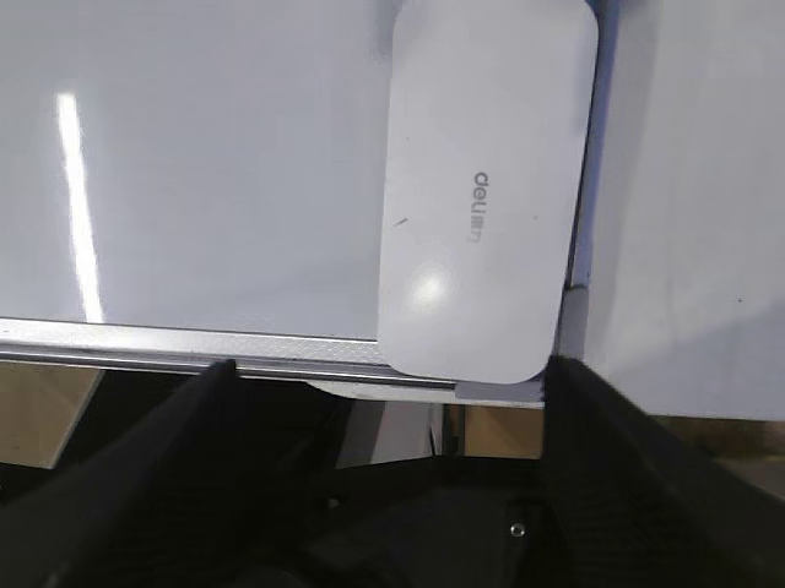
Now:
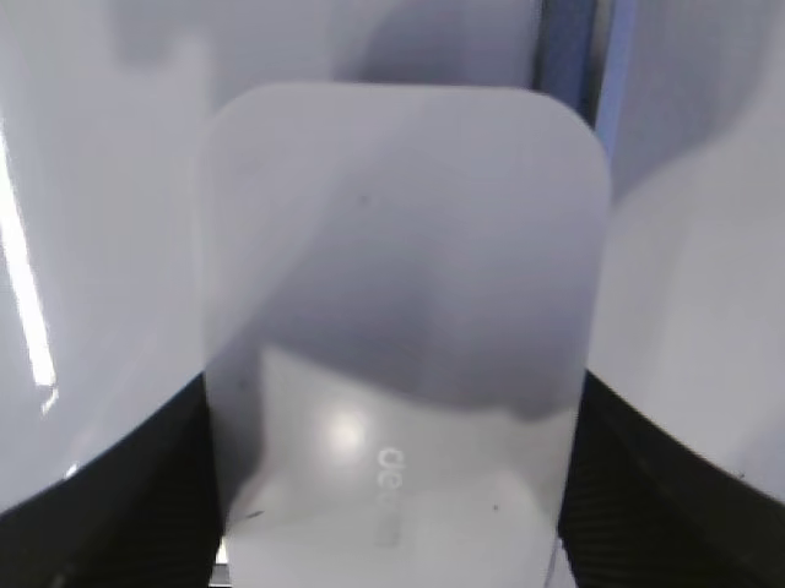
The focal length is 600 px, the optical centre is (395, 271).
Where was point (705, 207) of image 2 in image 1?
[693, 86]
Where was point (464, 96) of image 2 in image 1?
out of view
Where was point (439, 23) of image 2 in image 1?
out of view
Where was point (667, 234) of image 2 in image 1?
[668, 106]
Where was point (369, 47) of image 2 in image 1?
out of view
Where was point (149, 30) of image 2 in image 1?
out of view
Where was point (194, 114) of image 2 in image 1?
[358, 25]
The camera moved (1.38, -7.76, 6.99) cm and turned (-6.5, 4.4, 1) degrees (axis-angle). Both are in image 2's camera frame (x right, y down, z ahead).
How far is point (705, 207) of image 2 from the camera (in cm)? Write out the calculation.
Same point in image 1: (693, 86)
Lens distortion: small
Without the rotation = (693, 86) rotated by (6.5, -4.4, -1) degrees = (645, 11)
Parallax in y = 11 - 207 = -196 px
Pixels from centre = 11 - 271 = -260 px
Depth = (focal length * move down - pixels from centre * move ahead) / parallax = (600 * (-7.76) - (-260) * 6.99) / (-196) = (-4656 - (-1817.4)) / (-196) = -2838.6 / (-196) = 14.5 cm
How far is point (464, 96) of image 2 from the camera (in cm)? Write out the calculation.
Same point in image 1: out of view, so can't triangulate
Depth ≈ 8.8 cm
